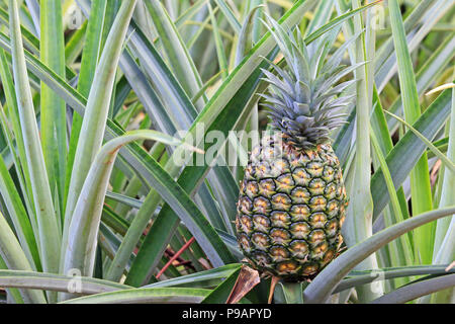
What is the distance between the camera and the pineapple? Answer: 90.8 cm
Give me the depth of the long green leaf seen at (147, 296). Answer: 85.4 cm
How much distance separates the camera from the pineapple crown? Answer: 89.4 cm
